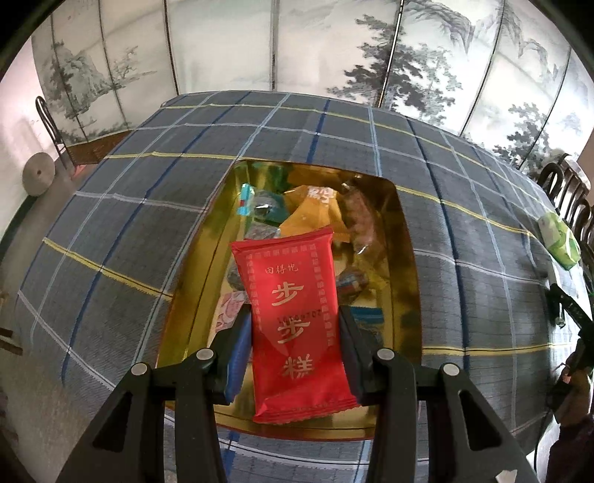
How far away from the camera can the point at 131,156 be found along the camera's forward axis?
1.051ft

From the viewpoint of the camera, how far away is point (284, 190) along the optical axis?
0.847 ft

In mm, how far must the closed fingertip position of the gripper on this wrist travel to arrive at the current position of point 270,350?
33

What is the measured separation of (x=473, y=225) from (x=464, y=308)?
5.93 inches

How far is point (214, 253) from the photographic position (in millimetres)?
213

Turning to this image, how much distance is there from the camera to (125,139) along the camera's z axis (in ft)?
1.188

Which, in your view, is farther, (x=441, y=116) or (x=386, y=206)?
(x=441, y=116)

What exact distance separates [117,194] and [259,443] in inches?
14.35

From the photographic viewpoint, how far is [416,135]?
410 millimetres

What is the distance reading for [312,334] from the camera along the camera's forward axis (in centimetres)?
10.5

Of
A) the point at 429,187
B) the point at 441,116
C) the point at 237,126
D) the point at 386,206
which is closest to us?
the point at 386,206

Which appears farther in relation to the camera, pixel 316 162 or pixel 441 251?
pixel 316 162

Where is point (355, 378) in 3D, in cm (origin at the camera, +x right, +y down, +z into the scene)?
(2.1, 4.5, 7.1)

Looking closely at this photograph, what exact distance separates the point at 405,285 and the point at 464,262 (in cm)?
13.4

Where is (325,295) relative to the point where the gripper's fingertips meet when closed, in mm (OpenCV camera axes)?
(15, -13, -18)

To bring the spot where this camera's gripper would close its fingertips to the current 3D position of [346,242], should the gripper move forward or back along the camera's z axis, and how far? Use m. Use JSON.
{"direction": "forward", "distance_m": 0.083}

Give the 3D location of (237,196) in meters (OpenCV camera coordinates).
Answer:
(-0.064, -0.061, 0.241)

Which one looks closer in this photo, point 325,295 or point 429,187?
point 325,295

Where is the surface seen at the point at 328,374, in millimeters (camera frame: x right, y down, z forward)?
(16, 59, 98)

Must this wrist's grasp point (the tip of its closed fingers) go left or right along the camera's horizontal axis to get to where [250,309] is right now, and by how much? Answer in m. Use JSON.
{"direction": "left", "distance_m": 0.022}

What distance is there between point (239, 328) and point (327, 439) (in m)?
0.088

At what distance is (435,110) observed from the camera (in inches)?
30.28

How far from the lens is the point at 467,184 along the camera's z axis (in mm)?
328

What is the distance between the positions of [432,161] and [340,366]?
415 mm

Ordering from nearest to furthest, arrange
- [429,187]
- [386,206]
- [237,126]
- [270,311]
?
1. [270,311]
2. [386,206]
3. [429,187]
4. [237,126]

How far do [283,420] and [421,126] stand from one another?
2.057 ft

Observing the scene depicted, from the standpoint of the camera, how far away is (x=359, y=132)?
0.380 m
